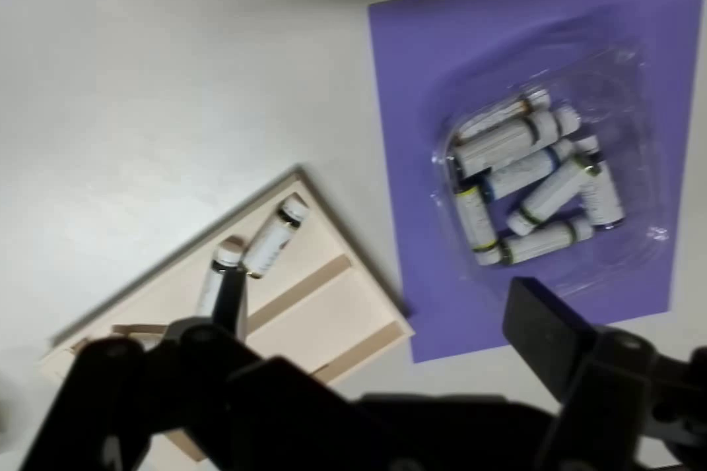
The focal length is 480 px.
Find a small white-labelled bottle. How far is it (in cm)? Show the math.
Location: (528, 133)
Edge pixels: (455, 168), (575, 111)
Apparent span = sqrt((575 - 455)^2 + (168 - 111)^2) = 133 px
Physical span: about 10.7 cm
Distance from the camera = focal length * physical span / apparent span = 480 * 10.7 / 133 = 38.6 cm
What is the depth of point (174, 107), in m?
0.385
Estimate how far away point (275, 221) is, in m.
0.402
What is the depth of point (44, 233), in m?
0.413
